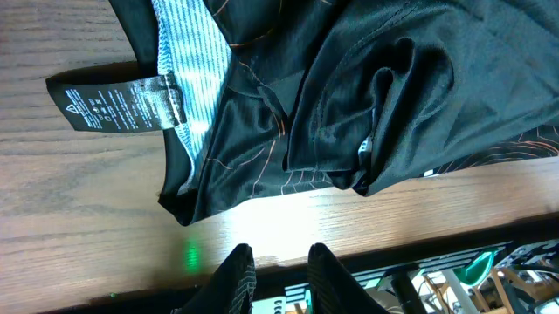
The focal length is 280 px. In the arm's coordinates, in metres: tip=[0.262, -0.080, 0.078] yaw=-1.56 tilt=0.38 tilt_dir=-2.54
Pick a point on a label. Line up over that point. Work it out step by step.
Label: pixel (117, 104)
Spot straight below the gripper: (246, 113)
Error right in the image ≈ -0.062 m
Error up in the image ≈ 0.014 m
Image right, in the arm's axes = (cos(yaw), sin(yaw)) = (cos(-1.56), sin(-1.56)) = (0.011, -1.000)
Image up, in the arm's axes = (-sin(yaw), cos(yaw)) = (1.000, 0.011)
Move = error right × image right + error up × image up = -0.062 × (0.011, -1.000) + 0.014 × (1.000, 0.011) = (0.013, 0.062) m
Goal = tip + move = (0.262, -0.080) + (0.013, 0.062) = (0.275, -0.018) m
Distance to move = √(0.013² + 0.062²) = 0.063 m
Lined up to begin with (within 0.02 m)? 0.063 ≥ 0.02, so no
